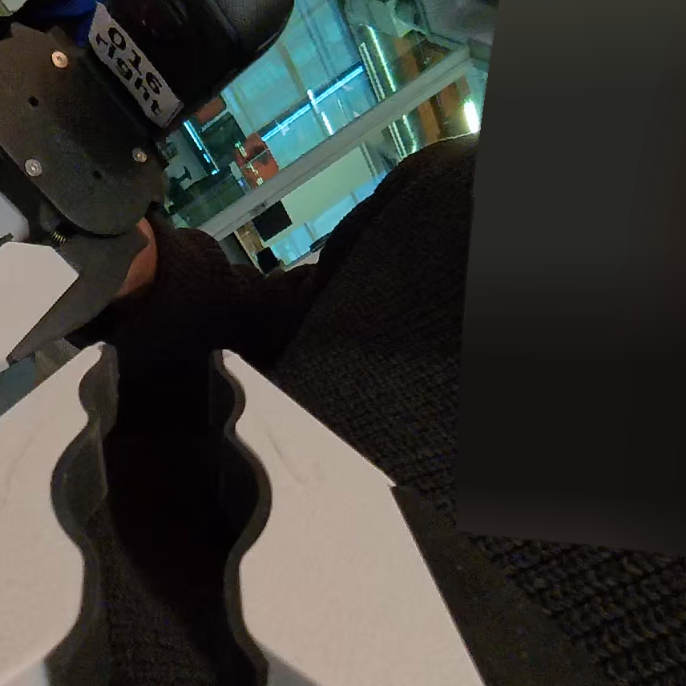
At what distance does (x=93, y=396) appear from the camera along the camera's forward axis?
109 mm

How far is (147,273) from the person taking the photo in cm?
32.4

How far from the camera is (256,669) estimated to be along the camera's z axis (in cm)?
6.7

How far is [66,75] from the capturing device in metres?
0.22

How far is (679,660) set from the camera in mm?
198

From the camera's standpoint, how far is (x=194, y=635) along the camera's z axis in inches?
8.55

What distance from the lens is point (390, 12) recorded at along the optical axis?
5377mm

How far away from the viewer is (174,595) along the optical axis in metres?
0.23
